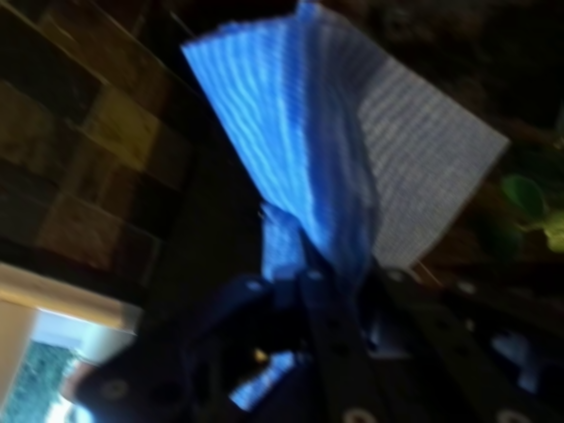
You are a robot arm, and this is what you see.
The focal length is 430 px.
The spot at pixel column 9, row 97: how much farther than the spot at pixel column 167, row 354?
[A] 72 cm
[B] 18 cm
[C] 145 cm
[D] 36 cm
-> B
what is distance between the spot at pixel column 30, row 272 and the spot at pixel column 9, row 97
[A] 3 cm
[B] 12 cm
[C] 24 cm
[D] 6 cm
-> B
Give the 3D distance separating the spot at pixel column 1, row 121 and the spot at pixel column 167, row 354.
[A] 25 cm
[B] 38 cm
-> A
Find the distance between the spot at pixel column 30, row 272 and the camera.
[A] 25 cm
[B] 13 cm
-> A
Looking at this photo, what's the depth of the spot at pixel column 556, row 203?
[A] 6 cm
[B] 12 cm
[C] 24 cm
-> C
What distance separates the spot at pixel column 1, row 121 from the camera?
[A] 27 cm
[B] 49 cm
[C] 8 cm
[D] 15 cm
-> A
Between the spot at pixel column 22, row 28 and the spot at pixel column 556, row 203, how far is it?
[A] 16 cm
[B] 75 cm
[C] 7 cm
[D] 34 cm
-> D
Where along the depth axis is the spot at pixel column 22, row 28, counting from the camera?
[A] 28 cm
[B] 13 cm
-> A
